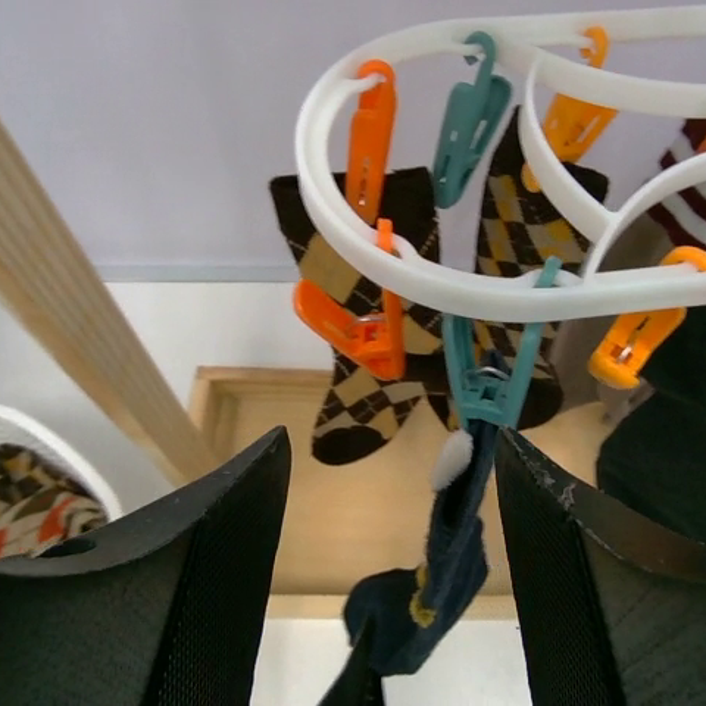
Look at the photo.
Is the teal clothespin at (478, 103) still farther away than 76 millimetres along the line the tool tip is pointing?
a. No
b. Yes
b.

Is the arm lined up on the orange clip at (369, 339), give or take 12 millimetres?
a. Yes
b. No
b.

Is the teal clothespin at (478, 103) leftwards compared to the claw?
a. No
b. Yes
a.

tcp to the orange clip at (369, 339) along the approach axis, how far
a. 114 millimetres
b. 78 millimetres
c. 53 millimetres
d. 166 millimetres
c.

